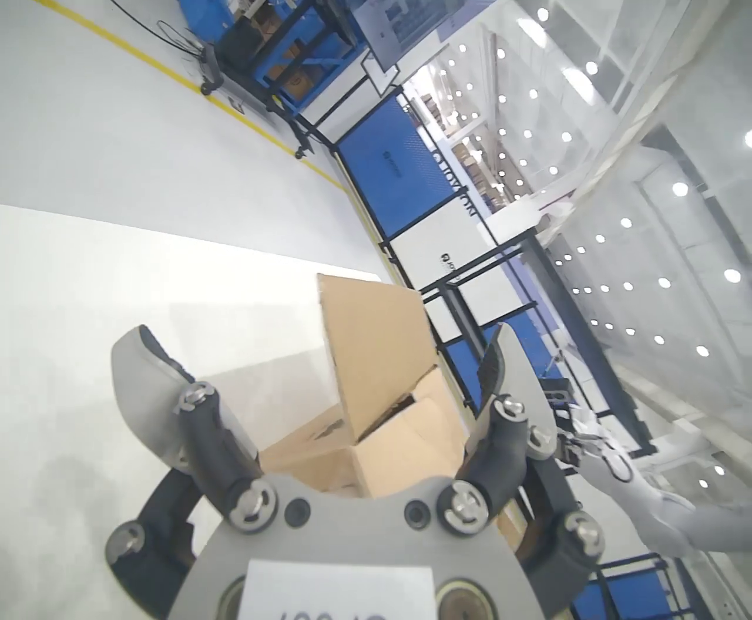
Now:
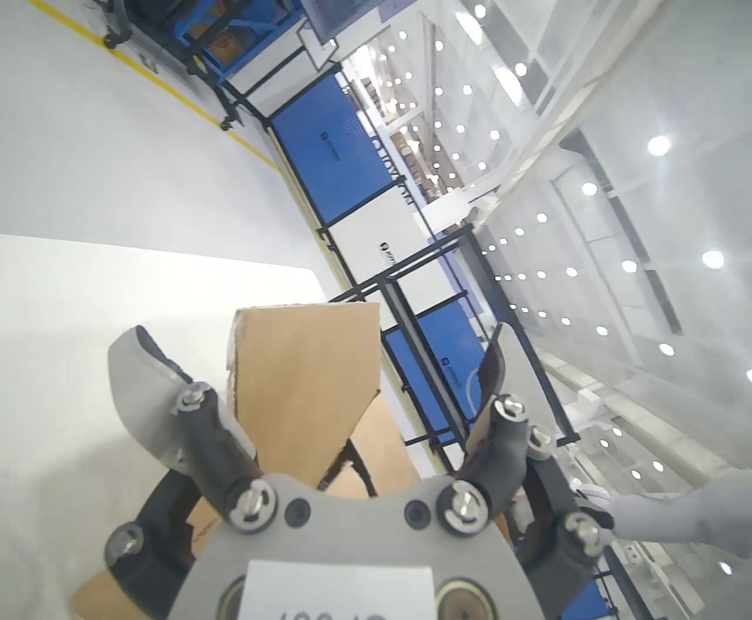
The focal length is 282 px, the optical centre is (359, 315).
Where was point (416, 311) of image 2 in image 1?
[480, 322]
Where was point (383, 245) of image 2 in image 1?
[444, 256]
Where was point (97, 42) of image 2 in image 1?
[195, 90]
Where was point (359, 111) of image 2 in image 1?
[420, 127]
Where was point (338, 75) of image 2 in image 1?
[399, 97]
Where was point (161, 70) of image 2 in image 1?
[246, 110]
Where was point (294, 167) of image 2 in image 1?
[358, 186]
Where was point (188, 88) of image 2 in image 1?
[268, 124]
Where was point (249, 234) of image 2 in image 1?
[319, 249]
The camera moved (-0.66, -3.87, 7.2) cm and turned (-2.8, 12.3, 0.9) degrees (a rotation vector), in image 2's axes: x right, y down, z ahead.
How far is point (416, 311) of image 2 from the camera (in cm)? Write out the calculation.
Same point in image 1: (480, 322)
Lens distortion: small
Corrected for the turn = (480, 322) rotated by (2.8, -12.3, -0.9) degrees = (413, 307)
Shift in y = 307 − 311 = -4 px, too small to triangulate
Depth ≈ 326.4 cm
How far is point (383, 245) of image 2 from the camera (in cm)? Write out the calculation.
Same point in image 1: (444, 256)
Lens distortion: small
Corrected for the turn = (444, 256) rotated by (2.8, -12.3, -0.9) degrees = (381, 243)
Shift in x = 381 − 383 = -2 px, too small to triangulate
Depth ≈ 324.2 cm
